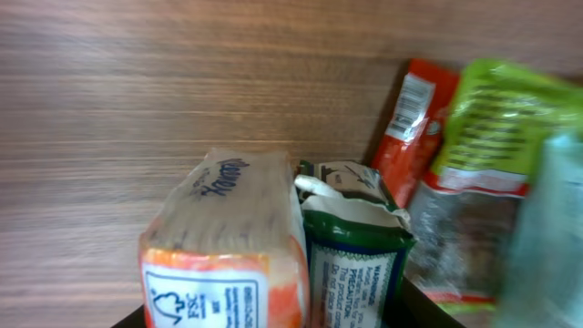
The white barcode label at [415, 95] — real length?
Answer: 32 mm
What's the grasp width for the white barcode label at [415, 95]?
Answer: 15 mm
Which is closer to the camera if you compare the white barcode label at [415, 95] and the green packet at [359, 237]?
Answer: the green packet
